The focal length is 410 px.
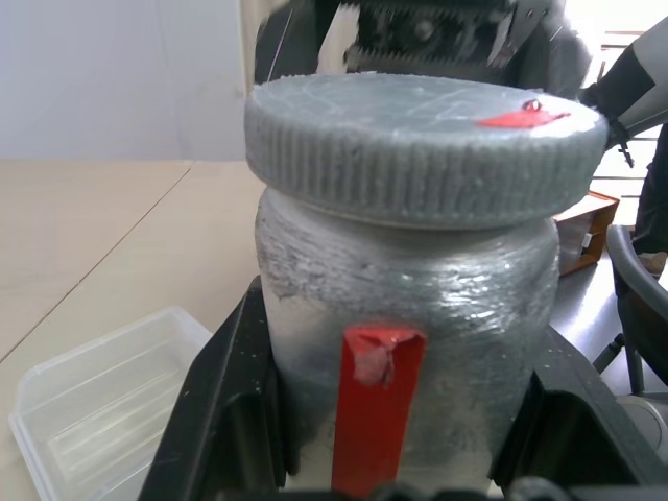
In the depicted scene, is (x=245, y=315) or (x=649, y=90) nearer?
(x=245, y=315)

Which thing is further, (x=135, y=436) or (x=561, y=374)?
(x=135, y=436)

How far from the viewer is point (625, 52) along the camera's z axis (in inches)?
12.17

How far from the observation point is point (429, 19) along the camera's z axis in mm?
122

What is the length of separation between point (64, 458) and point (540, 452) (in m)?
0.265

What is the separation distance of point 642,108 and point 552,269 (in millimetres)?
334

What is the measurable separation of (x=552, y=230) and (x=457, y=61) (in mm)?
82

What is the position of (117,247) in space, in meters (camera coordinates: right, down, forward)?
(-0.238, -0.005, 0.449)

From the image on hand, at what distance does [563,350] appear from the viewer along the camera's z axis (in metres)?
0.068

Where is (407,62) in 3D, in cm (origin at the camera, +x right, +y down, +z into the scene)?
(2.3, -6.1, 13.1)

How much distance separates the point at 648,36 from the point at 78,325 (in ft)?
1.615

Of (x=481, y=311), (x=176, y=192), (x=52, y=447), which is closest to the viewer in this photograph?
(x=481, y=311)

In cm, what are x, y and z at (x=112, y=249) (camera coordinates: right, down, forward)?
(-24.2, -0.2, 44.6)

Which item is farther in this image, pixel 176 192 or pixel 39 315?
pixel 176 192

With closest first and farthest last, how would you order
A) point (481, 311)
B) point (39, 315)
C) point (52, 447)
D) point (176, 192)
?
1. point (481, 311)
2. point (52, 447)
3. point (39, 315)
4. point (176, 192)

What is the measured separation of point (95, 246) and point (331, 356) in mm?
474

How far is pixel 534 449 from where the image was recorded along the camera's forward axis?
6.4cm

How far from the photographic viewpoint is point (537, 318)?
0.059 m

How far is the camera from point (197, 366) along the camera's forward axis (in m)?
0.063

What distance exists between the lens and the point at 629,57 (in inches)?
11.89

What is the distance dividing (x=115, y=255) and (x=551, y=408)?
46.0 centimetres

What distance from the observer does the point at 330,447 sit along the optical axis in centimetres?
6.4

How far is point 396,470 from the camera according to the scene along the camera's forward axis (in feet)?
0.198
